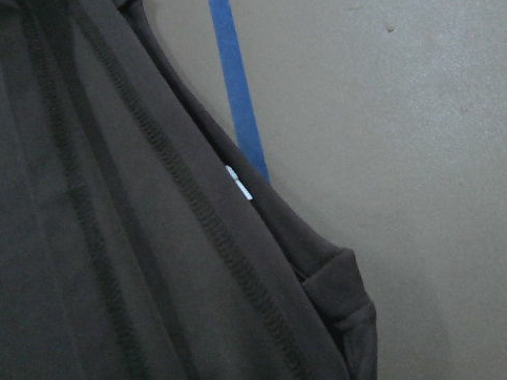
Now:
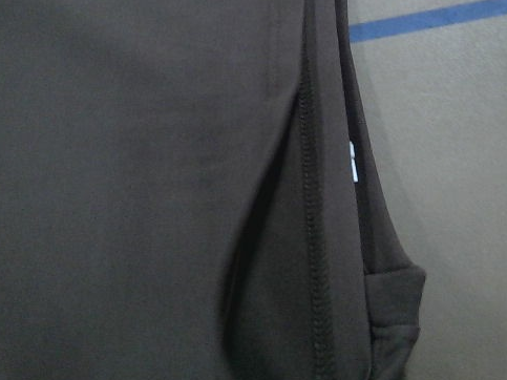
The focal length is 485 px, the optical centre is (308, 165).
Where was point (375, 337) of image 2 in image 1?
moved
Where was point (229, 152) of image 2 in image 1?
out of view
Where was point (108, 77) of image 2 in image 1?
out of view
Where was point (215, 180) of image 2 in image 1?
out of view
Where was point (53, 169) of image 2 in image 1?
out of view
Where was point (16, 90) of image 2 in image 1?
out of view
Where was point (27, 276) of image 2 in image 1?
out of view
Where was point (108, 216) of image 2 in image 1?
out of view
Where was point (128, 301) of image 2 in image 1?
out of view
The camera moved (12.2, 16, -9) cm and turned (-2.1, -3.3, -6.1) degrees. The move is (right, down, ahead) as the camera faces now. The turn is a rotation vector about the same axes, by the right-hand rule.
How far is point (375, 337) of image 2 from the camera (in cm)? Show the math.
Same point in image 1: it moved, so can't triangulate
Estimated depth ~ 18.3 cm
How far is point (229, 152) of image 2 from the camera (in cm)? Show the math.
Same point in image 1: out of view, so can't triangulate
Estimated depth ~ 22.7 cm
